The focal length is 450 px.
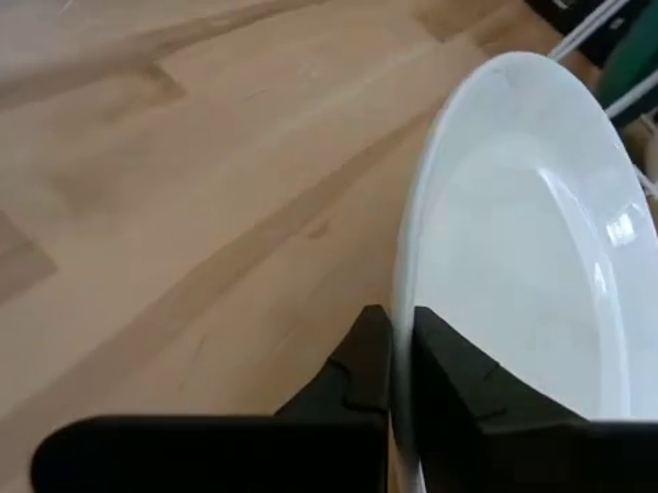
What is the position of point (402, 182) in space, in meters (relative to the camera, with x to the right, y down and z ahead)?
(0.044, -0.038, 0.267)

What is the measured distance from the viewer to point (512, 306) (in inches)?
6.50

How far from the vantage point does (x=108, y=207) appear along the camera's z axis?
0.18 metres

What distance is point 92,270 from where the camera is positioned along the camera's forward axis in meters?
0.16

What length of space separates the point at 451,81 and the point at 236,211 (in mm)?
249

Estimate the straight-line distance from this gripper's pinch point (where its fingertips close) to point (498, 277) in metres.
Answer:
0.07

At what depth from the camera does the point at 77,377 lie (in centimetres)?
14.2

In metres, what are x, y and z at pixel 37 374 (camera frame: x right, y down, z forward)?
(-0.090, 0.039, 0.138)

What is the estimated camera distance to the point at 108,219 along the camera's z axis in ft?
0.57

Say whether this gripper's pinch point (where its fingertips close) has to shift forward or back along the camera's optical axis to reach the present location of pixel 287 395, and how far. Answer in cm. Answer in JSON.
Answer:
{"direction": "forward", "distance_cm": 6.0}

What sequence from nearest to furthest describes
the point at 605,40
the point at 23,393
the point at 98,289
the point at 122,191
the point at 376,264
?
the point at 23,393, the point at 98,289, the point at 122,191, the point at 376,264, the point at 605,40

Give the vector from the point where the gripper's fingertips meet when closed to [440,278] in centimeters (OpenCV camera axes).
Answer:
(2.2, -1.0, 3.2)

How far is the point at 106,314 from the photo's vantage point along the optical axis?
15.6 centimetres

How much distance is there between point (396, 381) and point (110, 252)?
0.416 ft

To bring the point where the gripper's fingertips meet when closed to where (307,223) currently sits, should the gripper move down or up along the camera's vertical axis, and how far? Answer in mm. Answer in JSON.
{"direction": "up", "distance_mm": 31}

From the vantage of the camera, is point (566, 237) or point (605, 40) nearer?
point (566, 237)

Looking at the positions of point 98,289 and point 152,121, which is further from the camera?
point 152,121

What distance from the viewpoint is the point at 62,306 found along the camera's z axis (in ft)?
0.49

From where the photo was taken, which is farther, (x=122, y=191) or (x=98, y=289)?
(x=122, y=191)

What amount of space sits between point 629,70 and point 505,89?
0.881 ft

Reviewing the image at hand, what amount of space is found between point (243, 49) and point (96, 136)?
113 mm

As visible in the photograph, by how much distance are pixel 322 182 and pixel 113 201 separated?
10.2cm

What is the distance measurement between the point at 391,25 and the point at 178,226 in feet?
0.92

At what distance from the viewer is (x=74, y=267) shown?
0.16m

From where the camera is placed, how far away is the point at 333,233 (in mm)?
222

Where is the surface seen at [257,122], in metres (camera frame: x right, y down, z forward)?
(-0.038, -0.066, 0.239)

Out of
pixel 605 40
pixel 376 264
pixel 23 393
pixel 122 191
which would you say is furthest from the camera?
pixel 605 40
